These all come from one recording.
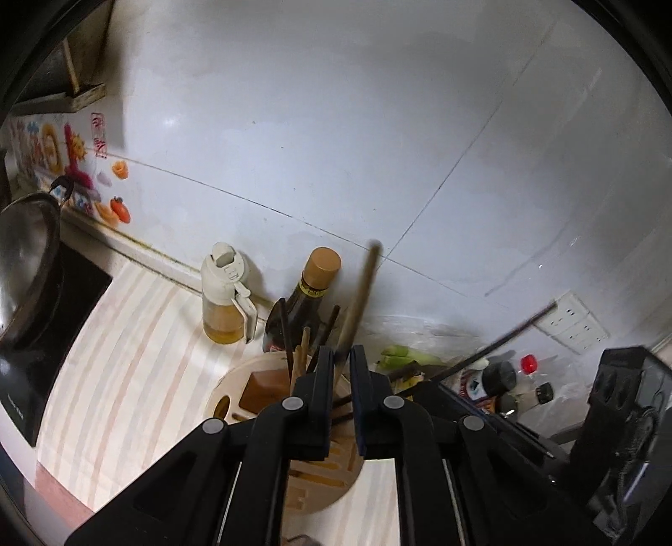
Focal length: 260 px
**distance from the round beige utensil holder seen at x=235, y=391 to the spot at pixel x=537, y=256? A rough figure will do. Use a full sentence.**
The segment joining the round beige utensil holder seen at x=235, y=391 and the spot at pixel x=537, y=256 has a length of 35 cm.

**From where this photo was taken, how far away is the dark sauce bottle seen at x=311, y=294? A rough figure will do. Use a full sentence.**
Measured from the camera, the dark sauce bottle seen at x=311, y=294 is 27 cm away.

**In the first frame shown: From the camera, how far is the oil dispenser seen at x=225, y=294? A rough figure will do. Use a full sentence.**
Along the camera's viewing axis, the oil dispenser seen at x=225, y=294 is 28 cm out.

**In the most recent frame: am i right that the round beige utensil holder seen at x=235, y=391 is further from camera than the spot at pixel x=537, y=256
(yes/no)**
No.

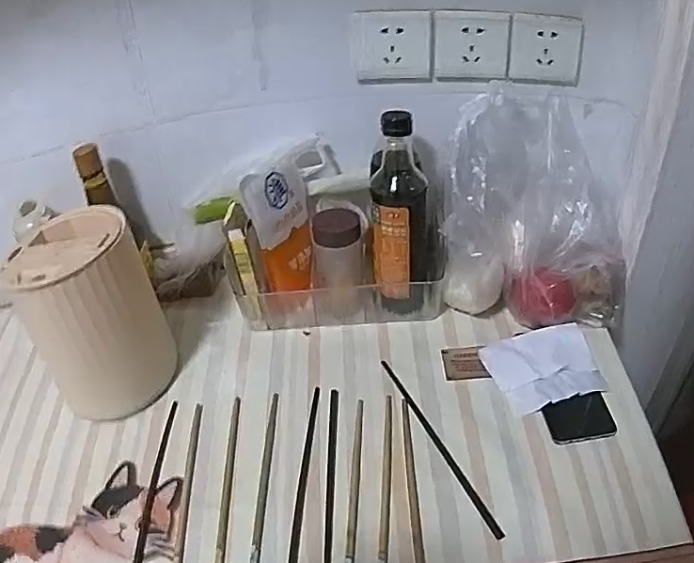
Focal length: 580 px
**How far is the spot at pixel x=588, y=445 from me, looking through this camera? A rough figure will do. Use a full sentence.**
The estimated depth of the spot at pixel x=588, y=445 from the camera is 53 cm.

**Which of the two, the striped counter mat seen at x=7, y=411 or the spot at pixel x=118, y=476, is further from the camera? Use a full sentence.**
Depth comparison of the striped counter mat seen at x=7, y=411 and the spot at pixel x=118, y=476: the farther is the striped counter mat seen at x=7, y=411.

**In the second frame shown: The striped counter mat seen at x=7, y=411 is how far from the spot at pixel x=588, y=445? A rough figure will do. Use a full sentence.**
Taking depth into account, the spot at pixel x=588, y=445 and the striped counter mat seen at x=7, y=411 are 68 cm apart.

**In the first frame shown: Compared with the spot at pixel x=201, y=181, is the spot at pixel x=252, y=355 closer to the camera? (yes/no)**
No.

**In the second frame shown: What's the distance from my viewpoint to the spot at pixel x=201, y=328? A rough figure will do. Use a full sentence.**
As far as I can tell, the spot at pixel x=201, y=328 is 71 cm from the camera.

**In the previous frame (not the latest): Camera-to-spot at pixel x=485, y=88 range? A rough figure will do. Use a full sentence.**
The distance from the camera to the spot at pixel x=485, y=88 is 13 cm.

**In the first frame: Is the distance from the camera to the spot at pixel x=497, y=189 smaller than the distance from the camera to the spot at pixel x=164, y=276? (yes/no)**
Yes.

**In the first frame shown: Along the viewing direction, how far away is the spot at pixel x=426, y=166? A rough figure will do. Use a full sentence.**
The distance from the camera to the spot at pixel x=426, y=166 is 20 cm.

